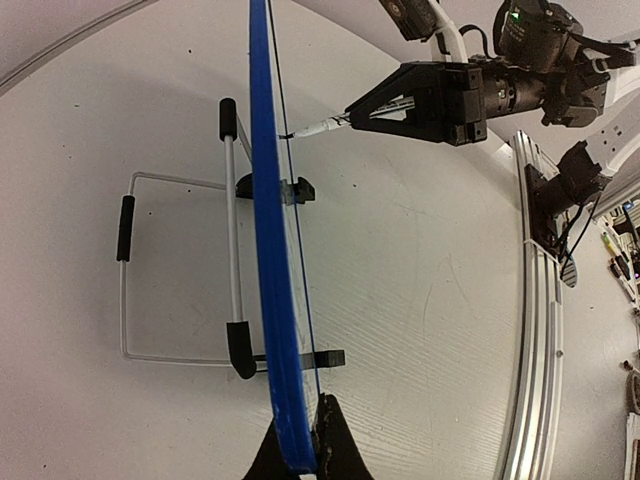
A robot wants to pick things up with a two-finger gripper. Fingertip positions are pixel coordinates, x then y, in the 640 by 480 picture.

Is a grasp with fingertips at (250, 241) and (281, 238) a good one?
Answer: No

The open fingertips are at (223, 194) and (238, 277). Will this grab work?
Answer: Yes

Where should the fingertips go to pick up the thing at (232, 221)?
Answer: [[212, 234], [245, 234]]

